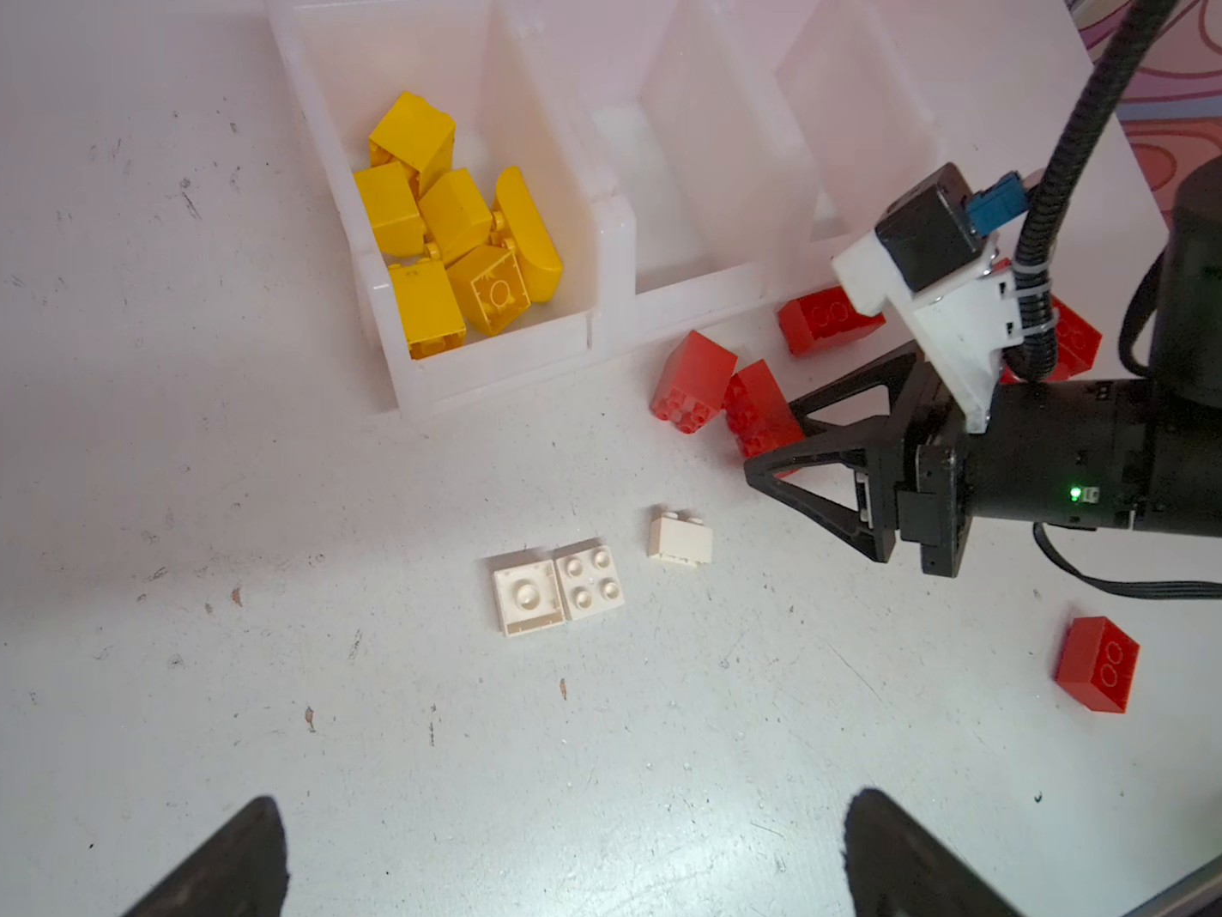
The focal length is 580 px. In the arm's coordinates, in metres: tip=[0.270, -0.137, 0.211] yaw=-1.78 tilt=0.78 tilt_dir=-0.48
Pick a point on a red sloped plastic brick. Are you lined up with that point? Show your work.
Red sloped plastic brick: at (686, 402)
Where the gripper would land if lowered straight down: (443, 736)
Gap right in the image ≈ 0.127 m
Gap up in the image ≈ 0.167 m
Image right, in the arm's axes = (cos(yaw), sin(yaw)) = (cos(-1.78), sin(-1.78)) = (-0.208, -0.978)
Image up, in the arm's axes = (-sin(yaw), cos(yaw)) = (0.978, -0.208)
Move = gap right × image right + gap up × image up = 0.127 × (-0.208, -0.978) + 0.167 × (0.978, -0.208) = (0.137, -0.159) m
Goal = tip + move = (0.270, -0.137) + (0.137, -0.159) = (0.407, -0.296) m
Distance to move = √(0.137² + (-0.159)²) = 0.210 m
Lined up (within 0.02 m)? 0.210 ≥ 0.02, so no
